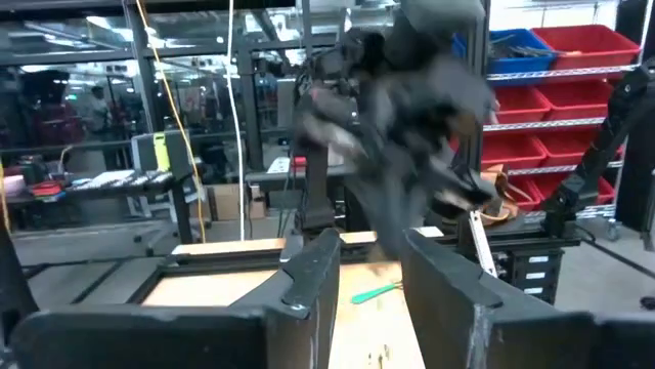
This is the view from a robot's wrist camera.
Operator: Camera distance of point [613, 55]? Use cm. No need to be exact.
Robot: Looks like 195 cm.
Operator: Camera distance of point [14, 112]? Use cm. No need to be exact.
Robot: Looks like 314 cm.
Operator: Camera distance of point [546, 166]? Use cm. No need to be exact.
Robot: Looks like 208 cm.
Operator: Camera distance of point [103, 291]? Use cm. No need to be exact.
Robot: Looks like 246 cm.
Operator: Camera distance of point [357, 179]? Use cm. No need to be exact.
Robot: Looks like 27 cm.
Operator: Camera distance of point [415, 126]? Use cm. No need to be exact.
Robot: Looks like 27 cm.
